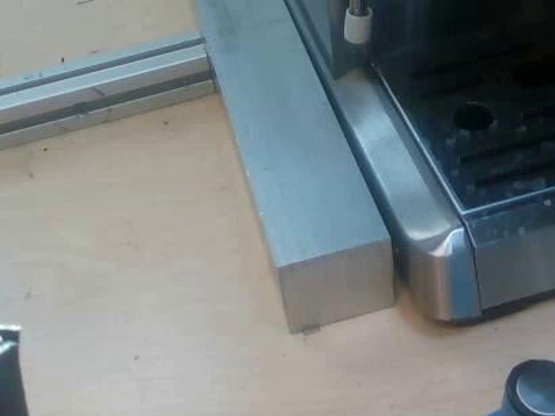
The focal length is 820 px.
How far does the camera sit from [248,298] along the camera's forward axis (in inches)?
15.86

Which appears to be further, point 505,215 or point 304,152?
point 304,152

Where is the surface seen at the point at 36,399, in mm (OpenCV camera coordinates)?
(-111, 88, 381)

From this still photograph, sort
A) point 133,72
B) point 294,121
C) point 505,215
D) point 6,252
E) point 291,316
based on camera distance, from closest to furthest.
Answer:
point 505,215 → point 291,316 → point 294,121 → point 6,252 → point 133,72

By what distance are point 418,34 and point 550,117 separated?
0.080 m

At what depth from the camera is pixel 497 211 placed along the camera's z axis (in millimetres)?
347

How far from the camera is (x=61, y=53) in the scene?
555 mm

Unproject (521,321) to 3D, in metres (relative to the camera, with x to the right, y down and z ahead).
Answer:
(0.110, 0.051, 0.376)

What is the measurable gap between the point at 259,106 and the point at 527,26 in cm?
14.3

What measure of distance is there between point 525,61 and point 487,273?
0.120 m

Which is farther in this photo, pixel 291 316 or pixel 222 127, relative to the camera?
pixel 222 127

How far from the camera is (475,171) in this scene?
1.189ft

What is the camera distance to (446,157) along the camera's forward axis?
0.371m

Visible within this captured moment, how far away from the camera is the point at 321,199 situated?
370mm

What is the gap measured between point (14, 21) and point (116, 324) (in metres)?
0.288

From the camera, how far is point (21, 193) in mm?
472

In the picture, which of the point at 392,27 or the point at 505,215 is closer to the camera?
the point at 505,215

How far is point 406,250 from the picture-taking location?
355 millimetres

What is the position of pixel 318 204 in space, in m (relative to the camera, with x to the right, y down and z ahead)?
(0.019, -0.002, 0.369)

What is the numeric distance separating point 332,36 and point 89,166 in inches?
6.58

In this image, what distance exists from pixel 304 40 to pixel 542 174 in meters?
0.160

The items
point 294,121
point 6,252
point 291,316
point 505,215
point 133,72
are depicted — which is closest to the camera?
point 505,215

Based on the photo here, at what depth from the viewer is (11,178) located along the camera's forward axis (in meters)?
0.481
